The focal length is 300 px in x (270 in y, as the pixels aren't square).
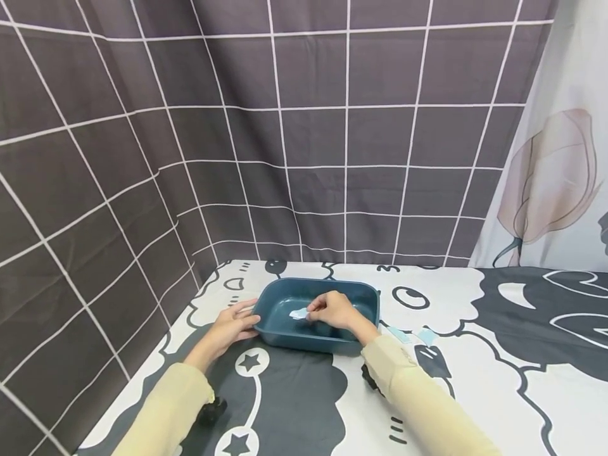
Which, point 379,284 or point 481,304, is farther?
point 379,284

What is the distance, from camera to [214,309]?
26.87 inches

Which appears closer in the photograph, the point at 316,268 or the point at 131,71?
the point at 131,71

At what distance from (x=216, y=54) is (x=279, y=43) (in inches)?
4.62

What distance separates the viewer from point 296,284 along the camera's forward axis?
2.246 feet

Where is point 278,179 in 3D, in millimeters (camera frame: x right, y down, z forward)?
(-57, -122, 673)

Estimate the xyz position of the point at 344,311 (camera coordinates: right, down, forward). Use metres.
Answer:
(0.069, 0.157, 0.498)

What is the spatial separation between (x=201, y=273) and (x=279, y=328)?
0.943 ft

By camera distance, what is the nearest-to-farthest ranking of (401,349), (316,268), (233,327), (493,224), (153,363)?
(401,349) < (233,327) < (153,363) < (493,224) < (316,268)

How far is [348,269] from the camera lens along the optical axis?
2.519ft

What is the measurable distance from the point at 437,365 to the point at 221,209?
588 millimetres

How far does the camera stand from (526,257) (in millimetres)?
669

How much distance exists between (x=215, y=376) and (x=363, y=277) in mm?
397

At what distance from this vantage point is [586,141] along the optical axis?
1.607 ft

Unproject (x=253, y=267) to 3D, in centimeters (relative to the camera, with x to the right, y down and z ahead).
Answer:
(-13.5, 11.7, 80.9)

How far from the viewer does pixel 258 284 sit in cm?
73.9

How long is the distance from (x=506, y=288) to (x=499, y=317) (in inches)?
3.81

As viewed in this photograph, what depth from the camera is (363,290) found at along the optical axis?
0.612m

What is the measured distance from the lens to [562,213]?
1.902ft

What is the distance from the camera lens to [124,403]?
503mm

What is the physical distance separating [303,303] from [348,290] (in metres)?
0.102

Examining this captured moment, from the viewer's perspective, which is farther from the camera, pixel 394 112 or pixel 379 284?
pixel 379 284

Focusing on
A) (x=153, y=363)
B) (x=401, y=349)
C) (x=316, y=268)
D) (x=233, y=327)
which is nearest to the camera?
(x=401, y=349)
